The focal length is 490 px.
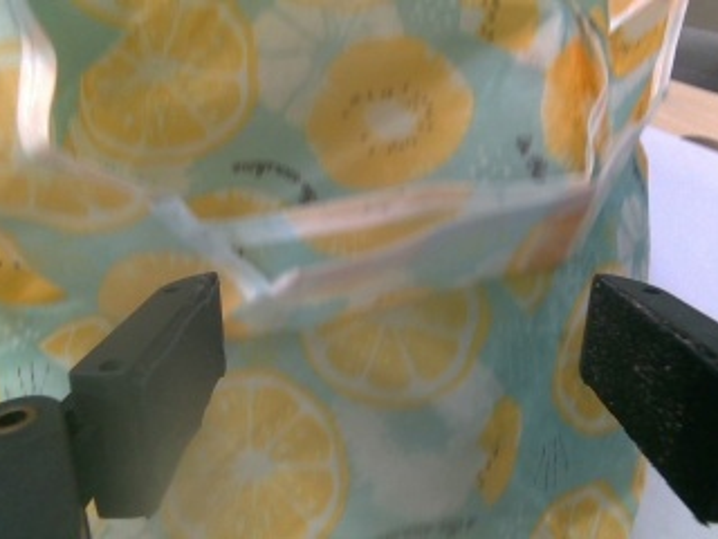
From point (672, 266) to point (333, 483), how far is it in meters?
0.229

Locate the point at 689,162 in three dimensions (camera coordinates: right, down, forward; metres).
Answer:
(0.212, -0.068, 0.310)

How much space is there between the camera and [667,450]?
78 millimetres

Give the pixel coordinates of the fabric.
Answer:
(378, 236)

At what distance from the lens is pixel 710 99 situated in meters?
0.388

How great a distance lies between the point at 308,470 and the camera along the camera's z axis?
0.446 ft

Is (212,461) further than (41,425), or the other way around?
(212,461)

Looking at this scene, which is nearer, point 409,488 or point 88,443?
point 88,443

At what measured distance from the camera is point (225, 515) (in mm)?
134

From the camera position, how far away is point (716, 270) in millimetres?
260

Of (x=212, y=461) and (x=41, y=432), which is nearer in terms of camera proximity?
(x=41, y=432)

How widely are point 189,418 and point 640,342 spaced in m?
0.078

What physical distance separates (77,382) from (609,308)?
8.9 cm

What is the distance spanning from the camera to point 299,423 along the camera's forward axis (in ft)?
0.451

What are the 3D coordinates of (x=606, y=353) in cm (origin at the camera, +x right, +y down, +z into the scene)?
(4.7, 1.6, 9.2)

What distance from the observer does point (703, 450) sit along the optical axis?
0.071 m

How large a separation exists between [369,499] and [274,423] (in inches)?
1.31

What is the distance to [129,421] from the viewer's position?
66 millimetres
